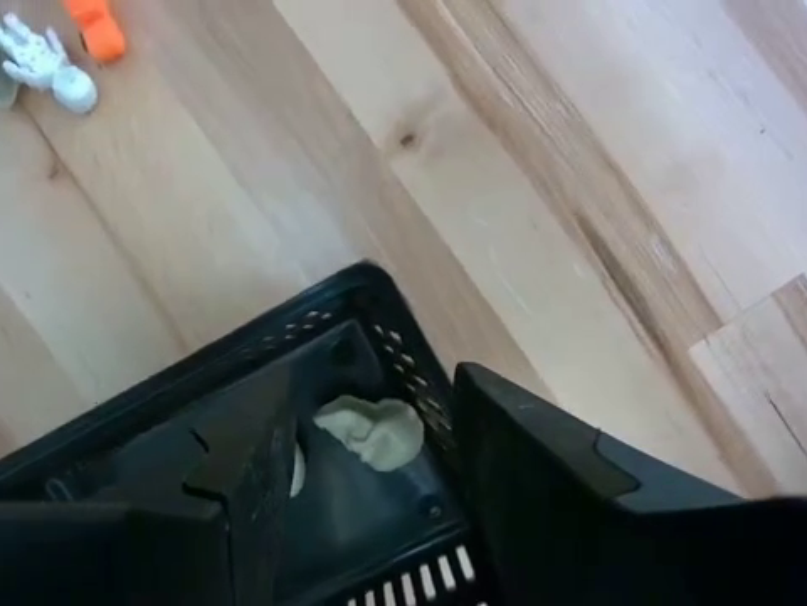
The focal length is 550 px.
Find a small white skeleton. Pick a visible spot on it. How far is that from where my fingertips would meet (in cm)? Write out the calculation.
Where the fingertips would meet: pixel (390, 395), depth ≈ 10.9 cm
Small white skeleton: pixel (39, 66), depth ≈ 17.4 cm
Forward = object depth - fingertip depth = 17.4 - 10.9 = 6.5 cm
Right of the fingertips ≈ -10.6 cm
Down from the fingertips ≈ -9.4 cm
Total distance = √(forward² + right² + down²) = √(6.5² + (-10.6)² + (-9.4)²) = 15.6 cm
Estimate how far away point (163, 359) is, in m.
0.19
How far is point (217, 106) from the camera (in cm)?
18.3
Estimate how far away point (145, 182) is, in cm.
18.7
